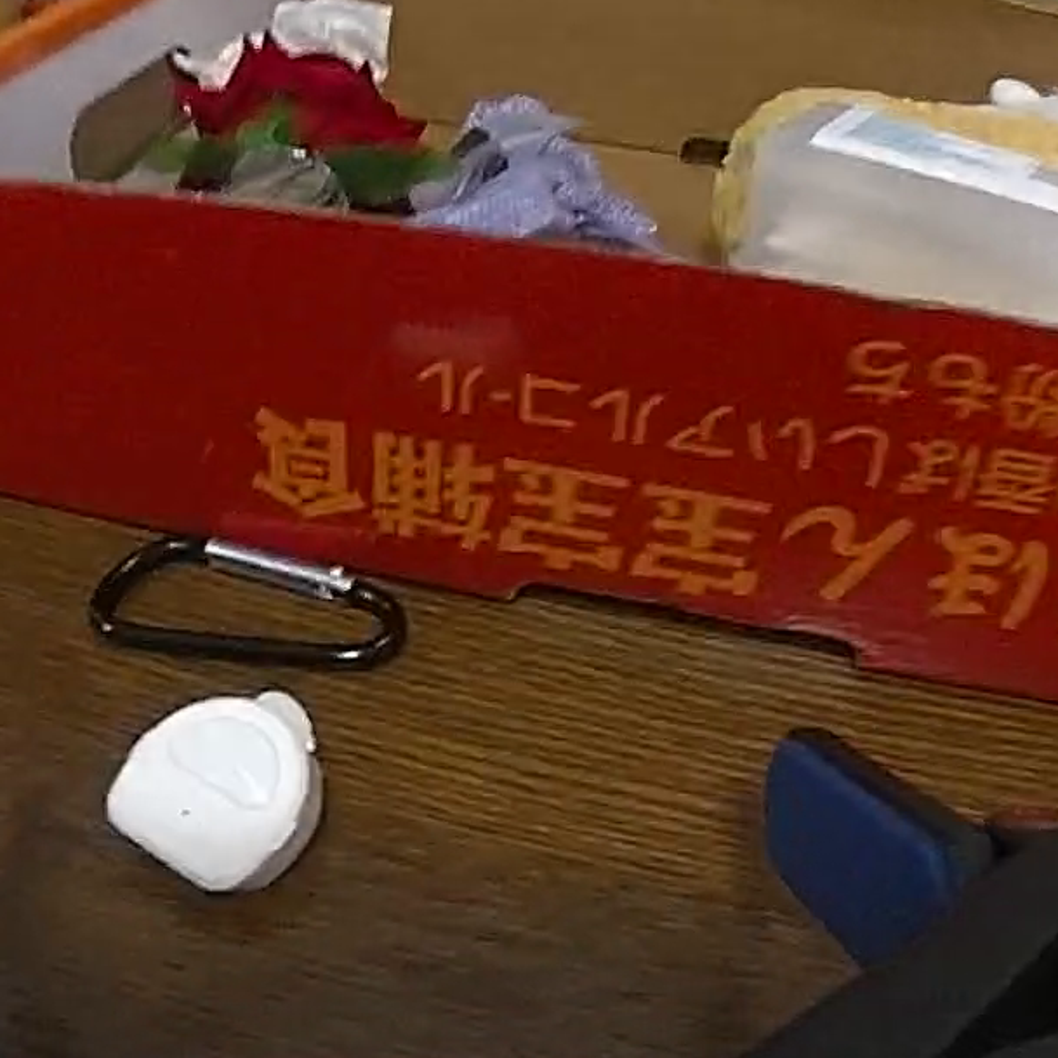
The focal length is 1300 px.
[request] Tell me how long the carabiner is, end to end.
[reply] 2.2 inches
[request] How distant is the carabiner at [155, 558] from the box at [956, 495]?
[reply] 5.4 inches
